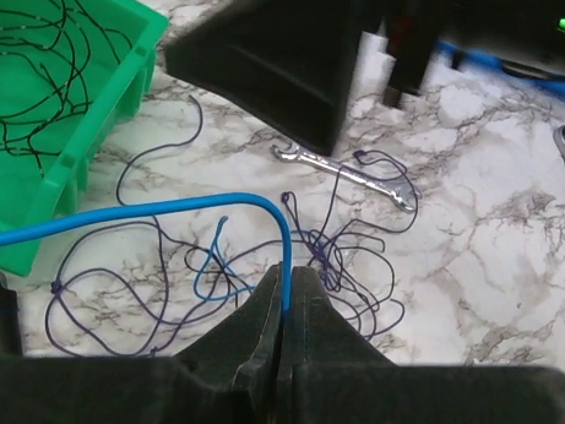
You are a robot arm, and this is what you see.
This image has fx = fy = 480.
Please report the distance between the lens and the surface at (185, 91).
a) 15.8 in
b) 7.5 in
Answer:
a
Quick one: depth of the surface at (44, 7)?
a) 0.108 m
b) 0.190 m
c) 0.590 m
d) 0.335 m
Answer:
d
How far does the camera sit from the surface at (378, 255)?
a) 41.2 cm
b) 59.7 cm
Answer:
a
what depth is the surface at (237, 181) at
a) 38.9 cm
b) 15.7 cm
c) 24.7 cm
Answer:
a
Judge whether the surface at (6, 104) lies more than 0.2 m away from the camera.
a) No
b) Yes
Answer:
b
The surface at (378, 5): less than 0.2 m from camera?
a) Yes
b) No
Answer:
a
